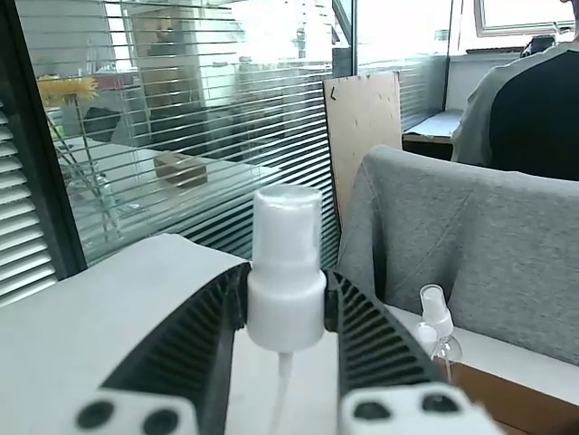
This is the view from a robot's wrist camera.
Query: Please report how much more distance separates the camera from the point at (358,212) than from the point at (493,232).
Result: 14.3 cm.
Query: Distance of the point at (170,224) from the lens?
Result: 88.6 cm.
Query: I'm wondering how far the point at (52,381) is from the point at (71,155).
Result: 38.8 cm.
Query: Please report the distance between the lens and the point at (204,223).
Result: 95.4 cm.
